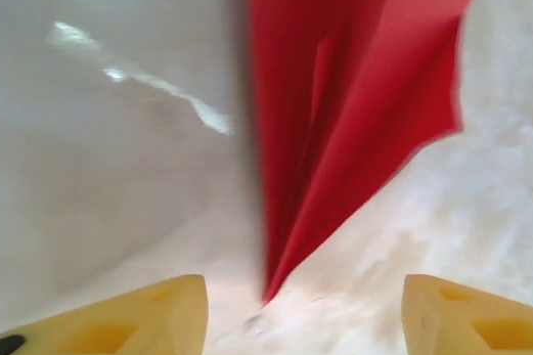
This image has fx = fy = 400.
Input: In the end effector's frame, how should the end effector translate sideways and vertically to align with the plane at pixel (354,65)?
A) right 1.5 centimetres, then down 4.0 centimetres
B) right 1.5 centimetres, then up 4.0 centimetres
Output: B) right 1.5 centimetres, then up 4.0 centimetres
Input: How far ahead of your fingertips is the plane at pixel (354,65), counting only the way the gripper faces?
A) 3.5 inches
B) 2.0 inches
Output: B) 2.0 inches
